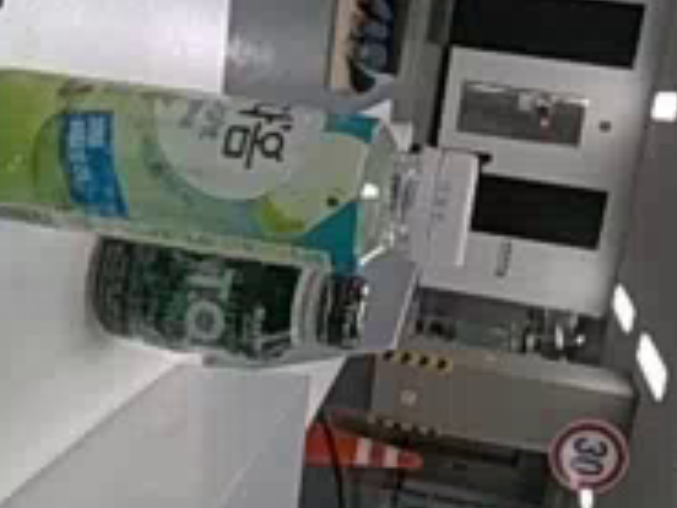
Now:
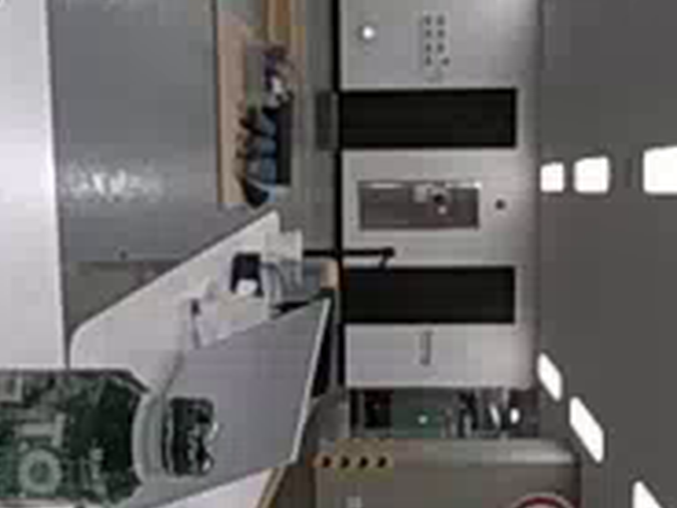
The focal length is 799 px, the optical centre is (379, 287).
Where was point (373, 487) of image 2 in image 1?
[430, 386]
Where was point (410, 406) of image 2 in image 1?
[477, 314]
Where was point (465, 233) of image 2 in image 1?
[563, 150]
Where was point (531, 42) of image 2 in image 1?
out of view
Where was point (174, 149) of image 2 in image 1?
[292, 20]
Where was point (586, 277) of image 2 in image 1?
out of view
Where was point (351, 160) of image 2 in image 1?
[459, 57]
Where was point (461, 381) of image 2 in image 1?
[532, 298]
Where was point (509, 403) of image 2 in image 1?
[576, 327]
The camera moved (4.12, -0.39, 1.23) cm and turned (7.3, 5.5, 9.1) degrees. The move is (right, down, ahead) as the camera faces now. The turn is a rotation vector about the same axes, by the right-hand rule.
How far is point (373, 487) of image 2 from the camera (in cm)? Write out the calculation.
Match in image 1: (430, 386)
Lens distortion: small
Without the rotation = (430, 386) rotated by (-7.3, -5.5, -9.1) degrees = (377, 487)
Disparity in x = 377 - 373 = 4 px, too small to triangulate
Depth by eye ~ 825.0 cm
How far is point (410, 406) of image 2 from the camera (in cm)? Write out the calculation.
Match in image 1: (477, 314)
Lens distortion: small
Without the rotation = (477, 314) rotated by (-7.3, -5.5, -9.1) degrees = (412, 406)
Disparity in x = 412 - 410 = 2 px, too small to triangulate
Depth by eye ~ 1138.0 cm
